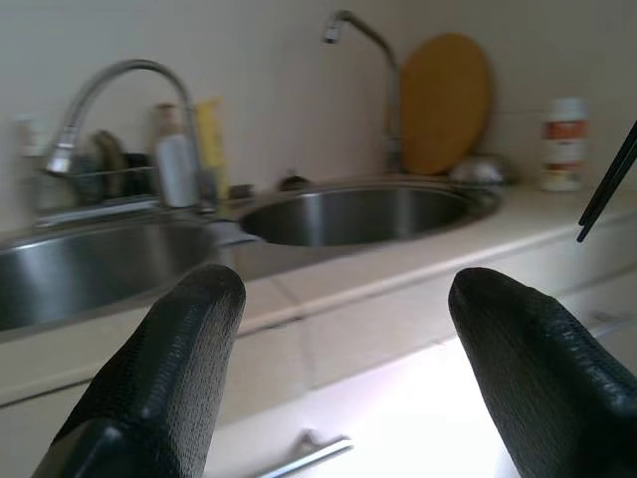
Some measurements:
Sanity check: how long is the white bottle really? In cm, please. Answer in a sentence.

Lengthwise, the white bottle comes in at around 13.4 centimetres.

If I'm looking through this camera, how far away is the round wooden board? In cm, please. Answer in a sentence.

The range from the camera to the round wooden board is 79.6 centimetres.

